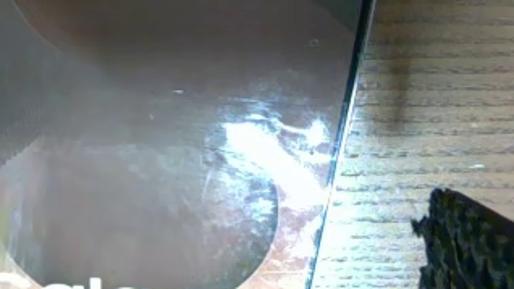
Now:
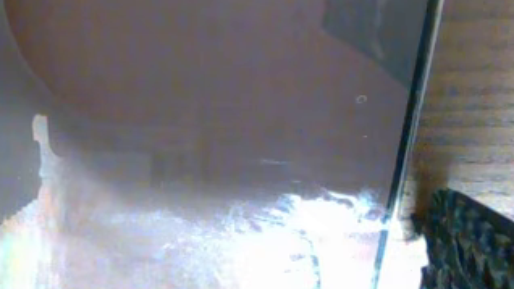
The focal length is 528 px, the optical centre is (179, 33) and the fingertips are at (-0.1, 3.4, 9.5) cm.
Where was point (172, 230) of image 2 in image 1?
[147, 161]
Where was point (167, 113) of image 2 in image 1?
[144, 57]
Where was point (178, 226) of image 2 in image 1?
[152, 158]
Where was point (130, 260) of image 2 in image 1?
[109, 191]
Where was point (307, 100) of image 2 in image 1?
[267, 46]
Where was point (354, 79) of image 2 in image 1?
[308, 26]
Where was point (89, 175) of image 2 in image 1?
[74, 114]
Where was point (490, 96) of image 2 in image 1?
[429, 45]
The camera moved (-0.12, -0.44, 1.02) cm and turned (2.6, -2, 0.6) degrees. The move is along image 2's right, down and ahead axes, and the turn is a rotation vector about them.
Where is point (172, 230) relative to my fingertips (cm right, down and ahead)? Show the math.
In image 1: (147, 161)
Lens distortion: small
With the camera's turn undone = (147, 161) rotated by (-2.6, 2, -0.6) degrees = (167, 187)
Parallax in y = 187 - 230 = -43 px
Pixels from centre = 187 - 33 = 154 px
Depth = (focal length * move down - pixels from centre * move ahead) / parallax = (528 * (-0.44) - 154 * 1.02) / (-43) = (-232.32 - 157.08) / (-43) = -389.4 / (-43) = 9.1 cm
Right of the camera = (x - centre x) * depth / focal length = (172 - 179) * 9.1 / 528 = -0.1 cm
Down from the camera = (y - centre y) * depth / focal length = (230 - 33) * 9.1 / 528 = 3.4 cm
Offset = (right, down, depth) - fingertips = (-0.1, 3.4, 9.1) - (-0.1, 3.4, 9.5) = (0.0, 0.0, -0.4) cm
Between the fingers? yes
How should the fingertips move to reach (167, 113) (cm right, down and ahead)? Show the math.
In image 1: (144, 57)
Lens distortion: small
With the camera's turn undone = (144, 57) rotated by (-2.6, 2, -0.6) degrees = (163, 81)
Parallax in y = 81 - 113 = -32 px
Pixels from centre = 81 - 33 = 48 px
Depth = (focal length * move down - pixels from centre * move ahead) / parallax = (528 * (-0.44) - 48 * 1.02) / (-32) = (-232.32 - 48.96) / (-32) = -281.28 / (-32) = 8.8 cm
Right of the camera = (x - centre x) * depth / focal length = (167 - 179) * 8.8 / 528 = -0.2 cm
Down from the camera = (y - centre y) * depth / focal length = (113 - 33) * 8.8 / 528 = 1.3 cm
Offset = (right, down, depth) - fingertips = (-0.2, 1.3, 8.8) - (-0.1, 3.4, 9.5) = (-0.1, -2.1, -0.7) cm
Between the fingers? no
